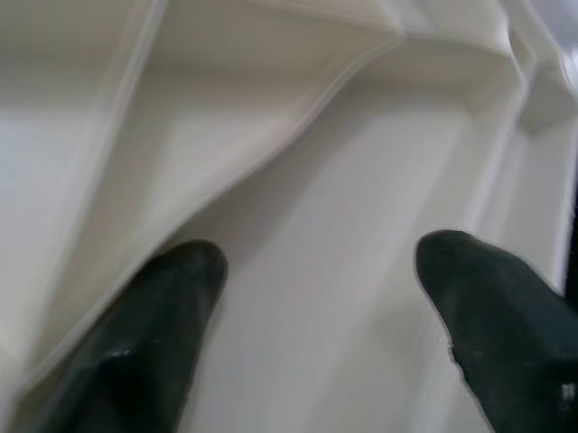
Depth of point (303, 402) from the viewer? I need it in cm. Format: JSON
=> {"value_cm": 9.9}
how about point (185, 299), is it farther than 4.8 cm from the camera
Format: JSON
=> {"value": true}
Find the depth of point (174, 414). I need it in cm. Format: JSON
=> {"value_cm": 6.8}
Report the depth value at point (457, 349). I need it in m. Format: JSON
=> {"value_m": 0.083}
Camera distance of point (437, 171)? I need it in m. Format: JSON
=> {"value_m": 0.162}
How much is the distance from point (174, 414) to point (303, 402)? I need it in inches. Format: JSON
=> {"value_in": 1.7}
